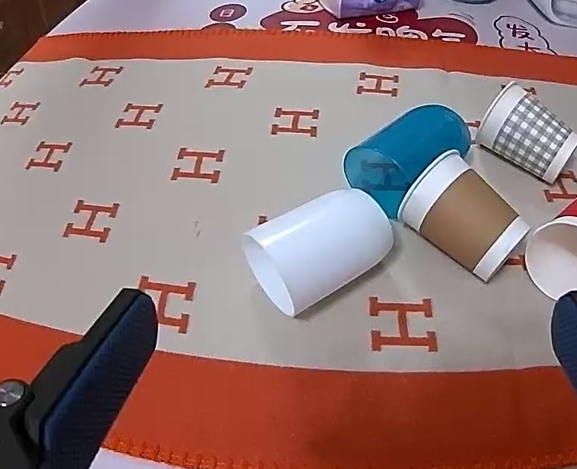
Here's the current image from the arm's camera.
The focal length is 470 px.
Estimate the true distance between point <290, 366> and point <224, 84>. Answer in a sentence. -> My estimate is 33.9 cm.
Estimate the true distance between point <485, 95> and point <123, 146>. Answer in a sentence. -> My estimate is 40.5 cm.
Estimate the true distance between point <128, 442> and point <441, 412>. Answer in a sentence. -> My estimate is 20.2 cm.
Of the two, point <485, 95> and point <128, 442>, which one is farther back? Answer in a sentence. -> Point <485, 95>, it's more distant.
Range to point <290, 366>? Tell me briefly. -> 30.9 cm, roughly.
What distance separates point <441, 412> from the camera? Tell me briefly. -> 28.0 cm from the camera.
Range to point <123, 146>? Answer in a sentence. -> Point <123, 146> sits about 45.6 cm away.
How much distance separates the camera from point <67, 148>? Tell me briefly. -> 45.8 cm.
